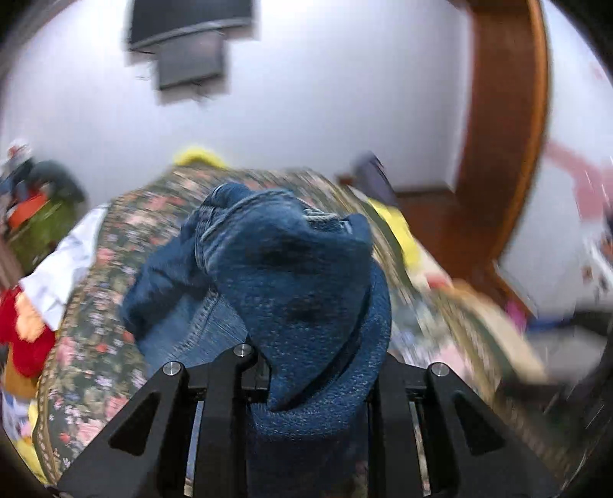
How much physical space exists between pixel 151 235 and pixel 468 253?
5.371 feet

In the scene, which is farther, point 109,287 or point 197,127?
point 197,127

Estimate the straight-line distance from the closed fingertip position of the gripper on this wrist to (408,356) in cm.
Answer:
20.6

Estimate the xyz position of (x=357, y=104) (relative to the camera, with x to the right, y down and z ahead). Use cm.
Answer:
(33.1, -94.9, 133.3)

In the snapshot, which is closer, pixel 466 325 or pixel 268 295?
pixel 268 295

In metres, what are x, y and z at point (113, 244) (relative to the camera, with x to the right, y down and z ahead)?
(-0.488, -0.005, 0.446)

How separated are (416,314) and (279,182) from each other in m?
0.505

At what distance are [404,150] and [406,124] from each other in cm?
21.9

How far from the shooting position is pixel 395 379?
61 millimetres

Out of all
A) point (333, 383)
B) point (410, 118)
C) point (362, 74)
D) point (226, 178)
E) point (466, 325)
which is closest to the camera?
point (333, 383)

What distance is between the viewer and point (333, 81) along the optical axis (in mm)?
1203

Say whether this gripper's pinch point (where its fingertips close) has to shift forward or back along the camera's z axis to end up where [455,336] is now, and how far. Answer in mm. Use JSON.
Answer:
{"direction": "forward", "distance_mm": 121}

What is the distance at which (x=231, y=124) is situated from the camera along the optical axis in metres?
1.203

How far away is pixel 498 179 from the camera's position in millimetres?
1350

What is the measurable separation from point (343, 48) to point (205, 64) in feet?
2.736

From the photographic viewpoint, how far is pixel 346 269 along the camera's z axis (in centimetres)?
7.4

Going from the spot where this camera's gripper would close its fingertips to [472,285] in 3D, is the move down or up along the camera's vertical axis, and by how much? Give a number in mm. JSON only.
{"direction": "down", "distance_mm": 179}

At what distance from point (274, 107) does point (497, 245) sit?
1.500m

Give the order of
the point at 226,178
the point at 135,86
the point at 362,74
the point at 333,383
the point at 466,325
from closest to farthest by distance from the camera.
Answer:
the point at 333,383 → the point at 466,325 → the point at 226,178 → the point at 135,86 → the point at 362,74

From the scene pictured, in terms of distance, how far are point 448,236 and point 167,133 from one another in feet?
6.333

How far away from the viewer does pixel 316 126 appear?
136.8 cm

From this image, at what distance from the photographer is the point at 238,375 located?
0.065m

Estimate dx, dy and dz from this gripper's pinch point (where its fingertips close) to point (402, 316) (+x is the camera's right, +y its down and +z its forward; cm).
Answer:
(12.9, 6.0, 16.2)

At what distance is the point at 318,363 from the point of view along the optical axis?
0.214ft

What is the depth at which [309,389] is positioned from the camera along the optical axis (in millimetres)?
63

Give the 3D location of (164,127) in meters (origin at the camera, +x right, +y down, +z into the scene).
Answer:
(-0.831, -0.696, 1.060)

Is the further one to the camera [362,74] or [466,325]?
[362,74]
